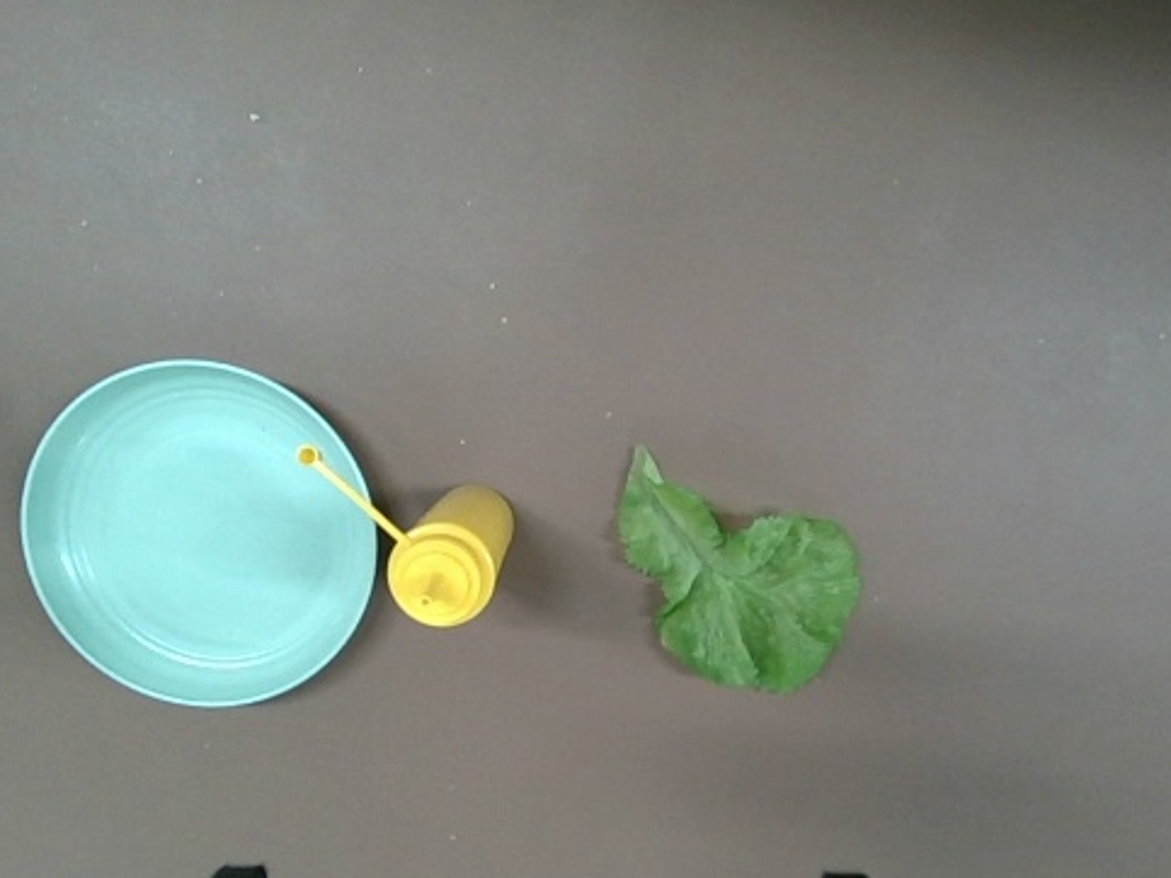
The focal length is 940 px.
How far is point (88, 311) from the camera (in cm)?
52.7
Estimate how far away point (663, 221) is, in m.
0.53
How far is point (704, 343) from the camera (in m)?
0.54
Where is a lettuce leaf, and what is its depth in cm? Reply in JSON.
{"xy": [762, 595], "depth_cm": 55.7}
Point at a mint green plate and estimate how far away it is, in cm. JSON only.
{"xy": [202, 566], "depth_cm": 54.8}
